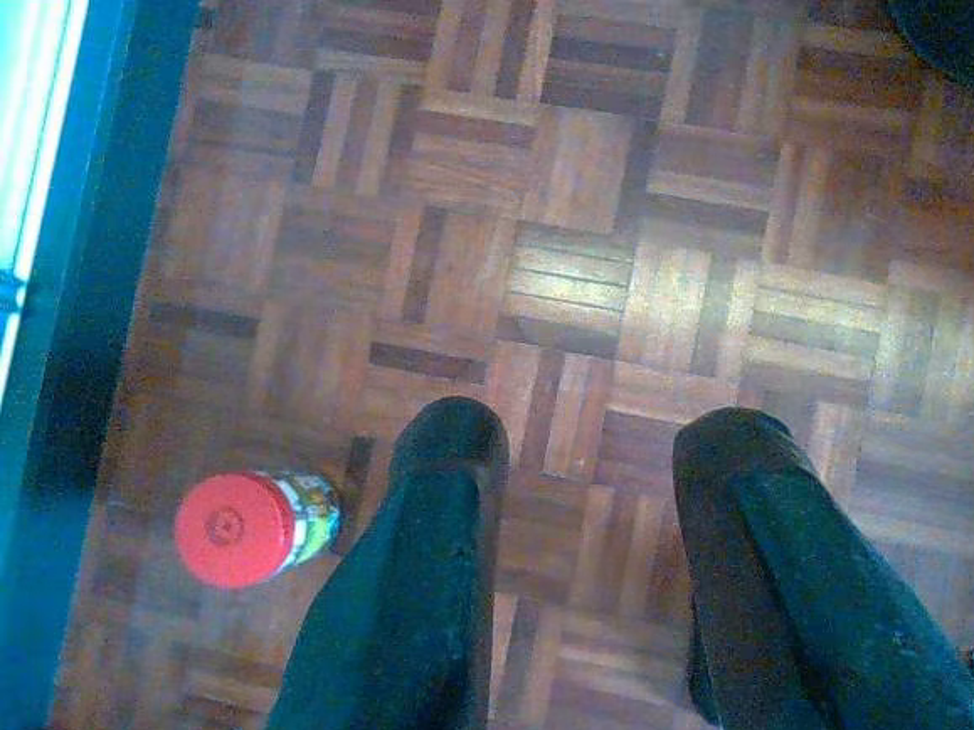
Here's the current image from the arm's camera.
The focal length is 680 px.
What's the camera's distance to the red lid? 0.573 m
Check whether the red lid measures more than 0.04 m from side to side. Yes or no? yes
